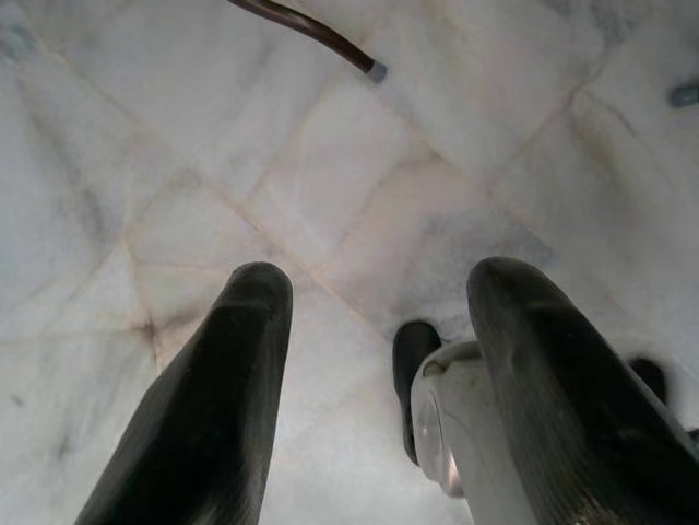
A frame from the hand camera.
The spot at x=602, y=178 has a depth from the camera of 625 mm.
The camera is separated from the spot at x=27, y=347 by 669 mm.
The distance separating the spot at x=602, y=178 and the spot at x=129, y=357 is roughly 734 mm.
From the camera's viewpoint, the farther of the spot at x=404, y=191 and the spot at x=655, y=405 is the spot at x=404, y=191.
The distance from the camera to the spot at x=314, y=275 is 645 mm.
